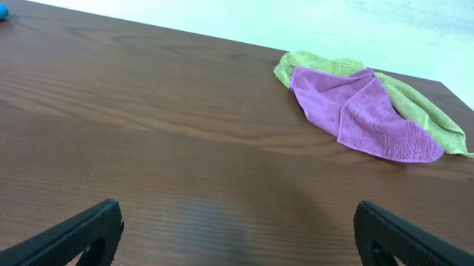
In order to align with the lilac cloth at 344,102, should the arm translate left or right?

right

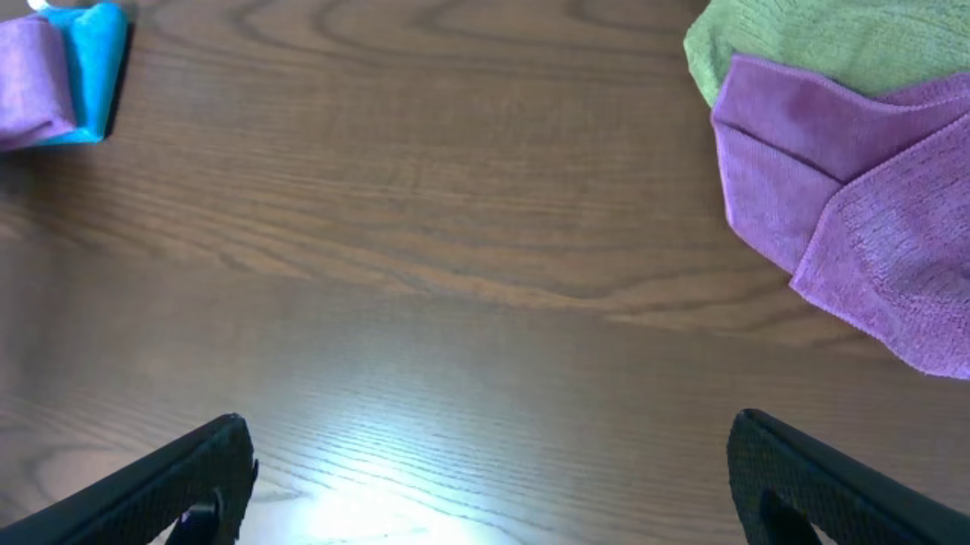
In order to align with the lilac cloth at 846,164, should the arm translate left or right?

right

